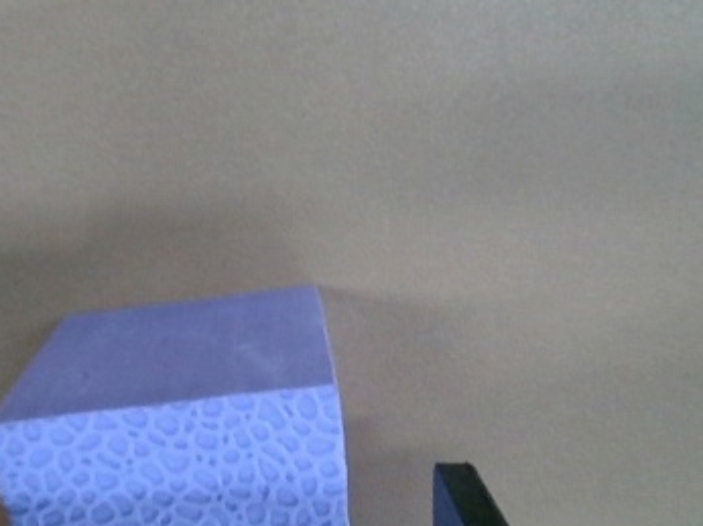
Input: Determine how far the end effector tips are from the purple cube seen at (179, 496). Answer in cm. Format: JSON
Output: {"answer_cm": 3.4}
